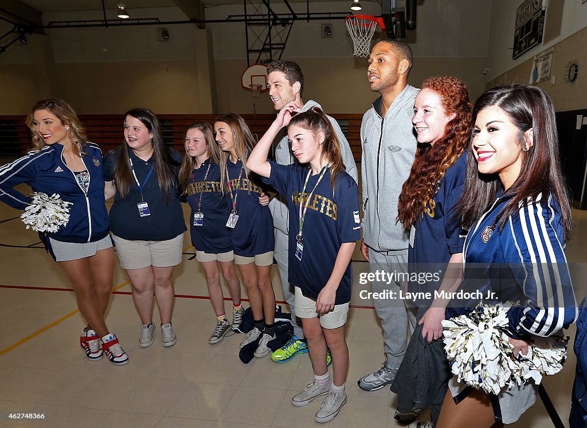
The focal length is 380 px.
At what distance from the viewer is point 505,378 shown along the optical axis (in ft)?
4.30

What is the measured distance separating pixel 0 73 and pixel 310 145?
20471 mm

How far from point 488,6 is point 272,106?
8505mm

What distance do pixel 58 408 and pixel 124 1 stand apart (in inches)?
641

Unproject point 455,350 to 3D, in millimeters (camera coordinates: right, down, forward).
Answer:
(576, 485, 1362)

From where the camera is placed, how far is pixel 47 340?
3.27 m

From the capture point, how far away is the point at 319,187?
6.91 ft

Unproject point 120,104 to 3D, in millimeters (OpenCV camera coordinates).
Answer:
(-7443, -4703, 16484)

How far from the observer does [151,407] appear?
2.43m

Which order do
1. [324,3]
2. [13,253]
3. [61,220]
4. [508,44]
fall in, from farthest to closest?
[324,3], [508,44], [13,253], [61,220]

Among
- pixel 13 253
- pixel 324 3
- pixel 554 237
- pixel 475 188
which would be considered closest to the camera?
pixel 554 237

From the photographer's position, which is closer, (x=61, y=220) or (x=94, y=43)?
(x=61, y=220)

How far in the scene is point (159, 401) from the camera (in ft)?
8.16

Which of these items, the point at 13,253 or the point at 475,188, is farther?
the point at 13,253

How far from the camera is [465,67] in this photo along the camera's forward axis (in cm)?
1430

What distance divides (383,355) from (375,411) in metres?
0.64

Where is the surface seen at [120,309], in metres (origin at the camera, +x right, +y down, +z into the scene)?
(-1.73, 0.95, 3.82)

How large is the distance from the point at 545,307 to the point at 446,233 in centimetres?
61

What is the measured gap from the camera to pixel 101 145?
16.5 meters

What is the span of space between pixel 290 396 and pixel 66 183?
2.12 meters

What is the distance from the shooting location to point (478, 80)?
47.0 ft

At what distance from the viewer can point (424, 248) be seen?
182cm

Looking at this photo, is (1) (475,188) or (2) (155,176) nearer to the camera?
(1) (475,188)
